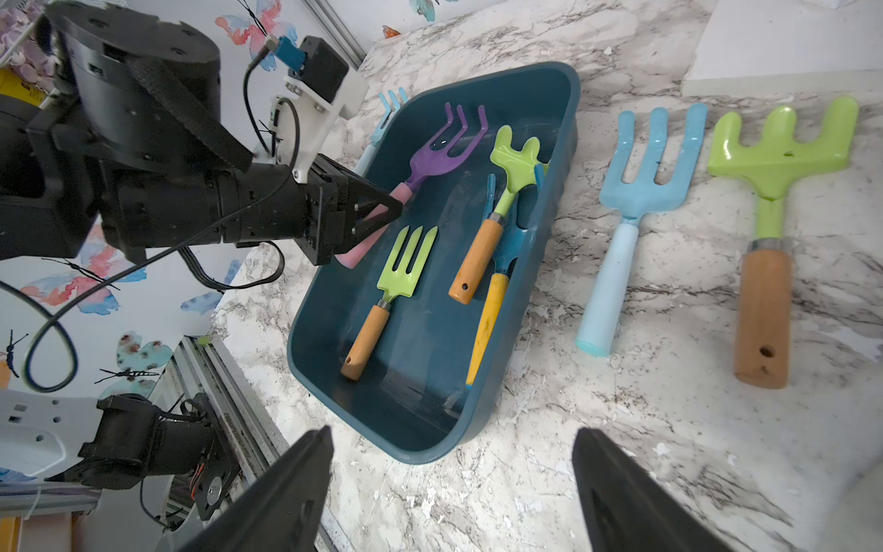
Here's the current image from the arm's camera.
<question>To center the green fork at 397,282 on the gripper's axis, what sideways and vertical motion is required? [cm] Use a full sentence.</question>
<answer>The alignment correction needed for the green fork at 397,282 in the tool frame is 5.9 centimeters to the left and 8.8 centimeters down.</answer>
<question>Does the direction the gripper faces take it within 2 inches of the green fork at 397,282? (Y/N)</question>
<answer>N</answer>
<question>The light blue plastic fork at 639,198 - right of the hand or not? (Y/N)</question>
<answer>Y</answer>
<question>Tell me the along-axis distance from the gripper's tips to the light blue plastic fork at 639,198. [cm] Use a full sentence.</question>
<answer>The light blue plastic fork at 639,198 lies ahead of the gripper tips, along the gripper axis, by 20.2 centimeters.</answer>
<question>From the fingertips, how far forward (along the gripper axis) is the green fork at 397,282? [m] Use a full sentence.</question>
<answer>Only counting the approach direction, the green fork at 397,282 is forward of the fingertip plane by 0.267 meters.</answer>
